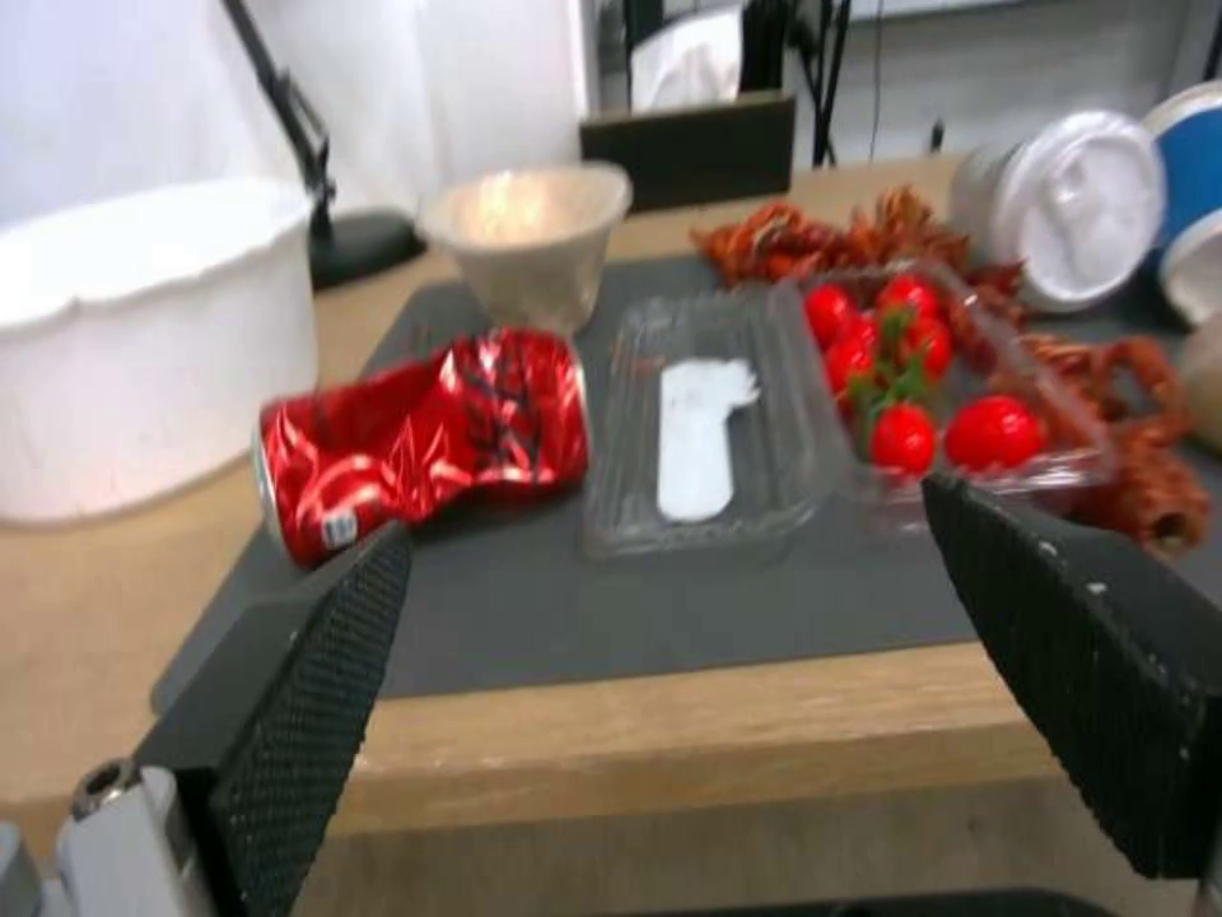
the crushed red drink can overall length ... 135 mm
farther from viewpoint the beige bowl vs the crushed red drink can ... the beige bowl
